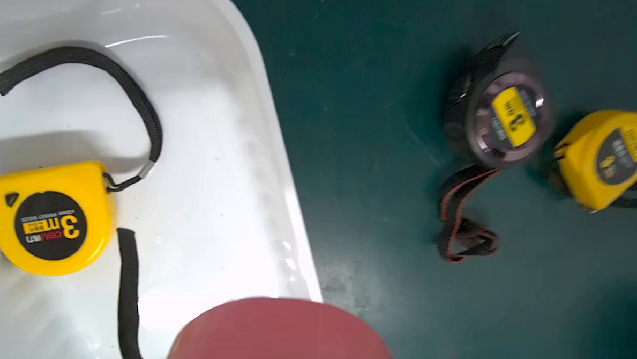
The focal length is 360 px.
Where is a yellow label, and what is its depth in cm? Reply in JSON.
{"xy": [508, 105], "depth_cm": 20.7}
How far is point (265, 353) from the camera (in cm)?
7.1
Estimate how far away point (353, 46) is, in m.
0.217
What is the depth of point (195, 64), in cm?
20.3
